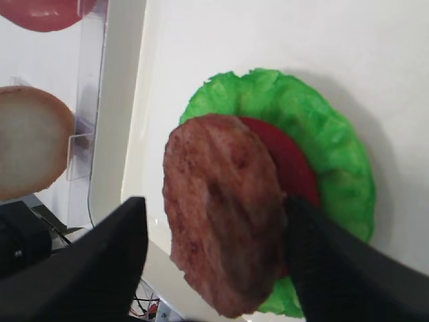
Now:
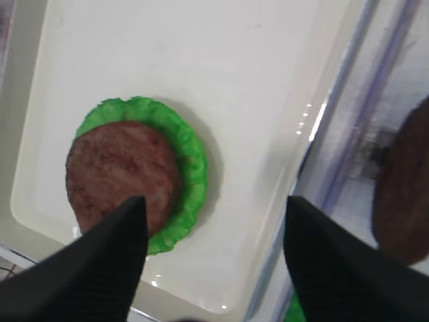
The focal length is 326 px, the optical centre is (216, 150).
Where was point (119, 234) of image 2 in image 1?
on the gripper
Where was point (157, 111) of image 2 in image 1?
[287, 92]
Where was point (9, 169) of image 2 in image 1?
[117, 160]
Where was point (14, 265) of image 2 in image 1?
hidden
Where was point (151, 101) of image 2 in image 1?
[278, 76]
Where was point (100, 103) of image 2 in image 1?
[208, 80]
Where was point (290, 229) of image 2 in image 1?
on the gripper
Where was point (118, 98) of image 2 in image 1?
[231, 73]
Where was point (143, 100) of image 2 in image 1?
[267, 74]
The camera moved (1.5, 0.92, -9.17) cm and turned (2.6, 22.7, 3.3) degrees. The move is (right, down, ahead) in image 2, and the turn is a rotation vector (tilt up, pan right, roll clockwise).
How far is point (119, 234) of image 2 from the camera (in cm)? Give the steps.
Match in image 1: it moves with the camera, so can't triangulate
Depth ≈ 9.1 cm
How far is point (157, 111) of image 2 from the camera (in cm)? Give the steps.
Match in image 1: (287, 92)
Lens distortion: small
Without the rotation = (287, 92) rotated by (-2.6, -22.7, -3.3) degrees = (153, 107)
Shift in x = 153 − 157 = -4 px, too small to triangulate
Depth ≈ 23.8 cm
